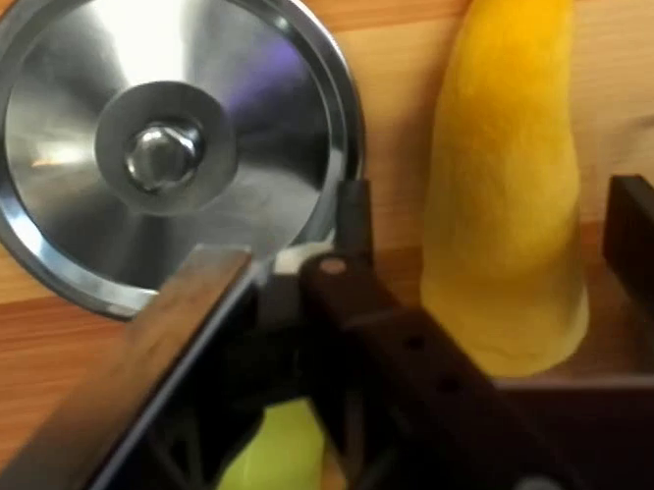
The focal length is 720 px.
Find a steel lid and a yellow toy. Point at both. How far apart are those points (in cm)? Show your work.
Steel lid: pixel (72, 83), depth ~ 18.2 cm
Yellow toy: pixel (511, 122), depth ~ 16.4 cm
Gap in the image plane ~ 10.8 cm
Depth gap = 18.2 - 16.4 = 1.8 cm
Distance = sqrt(gap in the image plane**2 + depth gap**2) = sqrt(10.8**2 + 1.8**2) = 10.9 cm
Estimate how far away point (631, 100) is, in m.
0.20
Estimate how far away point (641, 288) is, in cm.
15.3
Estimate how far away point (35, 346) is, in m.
0.20
